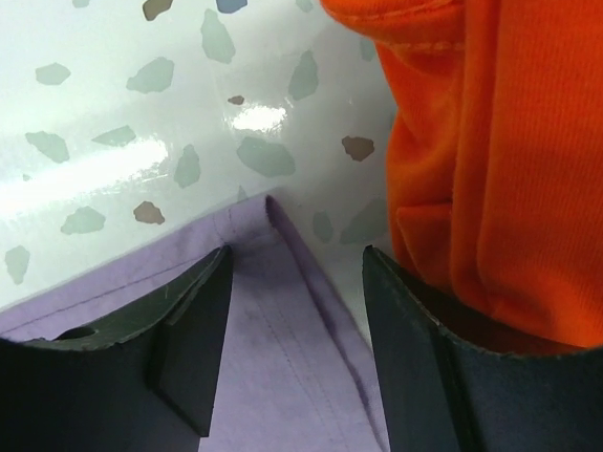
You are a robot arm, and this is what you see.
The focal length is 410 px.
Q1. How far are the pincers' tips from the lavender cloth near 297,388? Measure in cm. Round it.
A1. The distance separating the lavender cloth near 297,388 from the fingertips is 6 centimeters.

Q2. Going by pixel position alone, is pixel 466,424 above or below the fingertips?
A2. Pixel 466,424 appears below the fingertips in the picture.

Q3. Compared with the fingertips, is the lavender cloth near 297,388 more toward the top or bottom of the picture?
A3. The lavender cloth near 297,388 is nearer the bottom of the picture than the fingertips.

